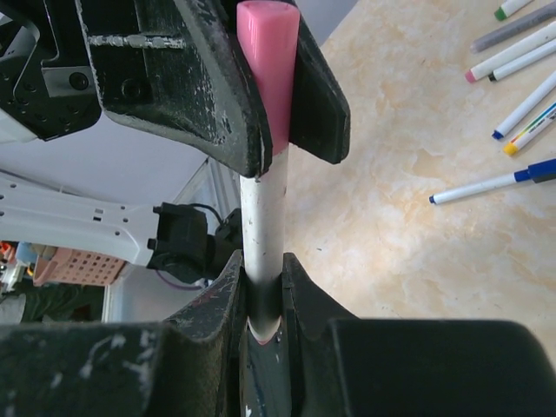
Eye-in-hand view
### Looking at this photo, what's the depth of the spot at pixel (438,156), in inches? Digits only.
13.3

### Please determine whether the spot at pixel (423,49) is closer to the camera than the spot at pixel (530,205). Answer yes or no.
No.

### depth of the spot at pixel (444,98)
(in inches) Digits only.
14.0

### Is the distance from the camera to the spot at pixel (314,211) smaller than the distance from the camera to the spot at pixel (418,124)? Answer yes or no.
No.

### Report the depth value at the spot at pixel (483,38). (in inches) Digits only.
13.1

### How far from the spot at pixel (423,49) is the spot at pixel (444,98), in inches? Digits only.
3.3

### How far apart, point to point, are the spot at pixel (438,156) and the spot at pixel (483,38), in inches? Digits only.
4.9

